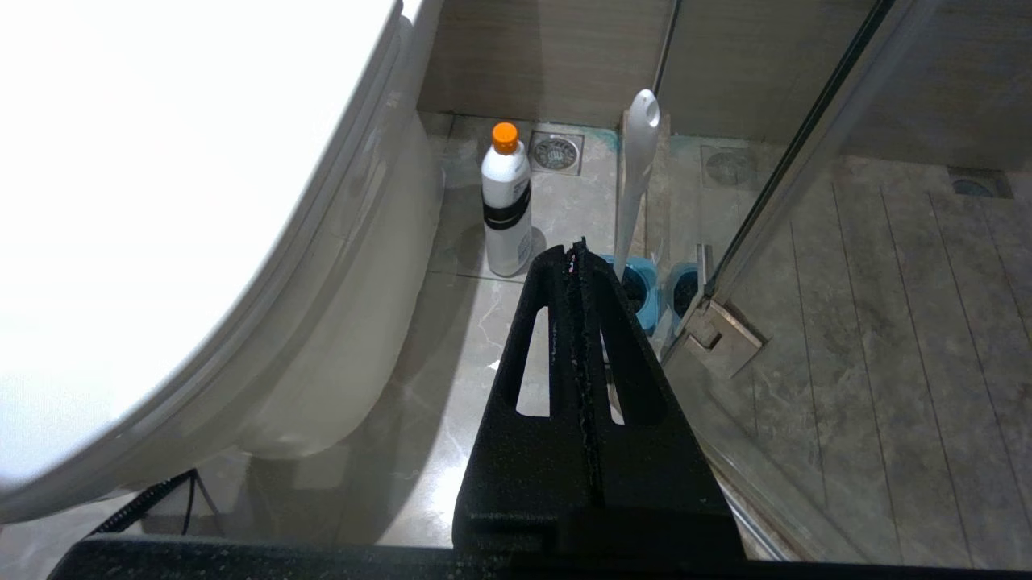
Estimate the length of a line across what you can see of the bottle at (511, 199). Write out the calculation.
Real size ≈ 6.6 cm
Edge pixels: (482, 199), (530, 199)
Size in pixels = 530 - 482 = 48 px
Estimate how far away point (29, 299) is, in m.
0.32
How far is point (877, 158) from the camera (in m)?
0.26
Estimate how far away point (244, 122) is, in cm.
38.7
